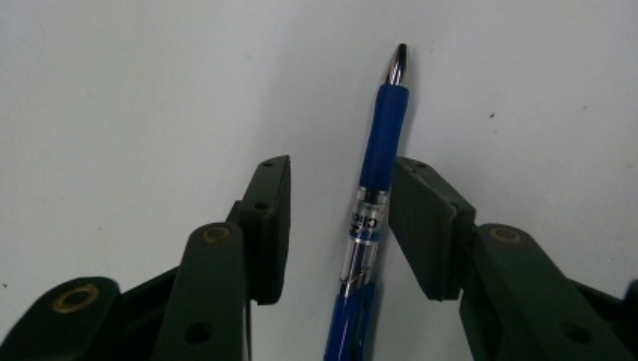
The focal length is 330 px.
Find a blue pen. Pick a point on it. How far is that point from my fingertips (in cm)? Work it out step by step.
Where the fingertips would meet: pixel (348, 186), depth ≈ 11.2 cm
Blue pen: pixel (351, 313), depth ≈ 12.4 cm
Forward = object depth - fingertip depth = 12.4 - 11.2 = 1.2 cm
Right of the fingertips ≈ 0.2 cm
Down from the fingertips ≈ 4.9 cm
Distance = √(forward² + right² + down²) = √(1.2² + 0.2² + 4.9²) = 5.0 cm
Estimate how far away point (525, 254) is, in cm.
6.6
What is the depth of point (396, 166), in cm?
10.7
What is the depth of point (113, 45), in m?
0.178
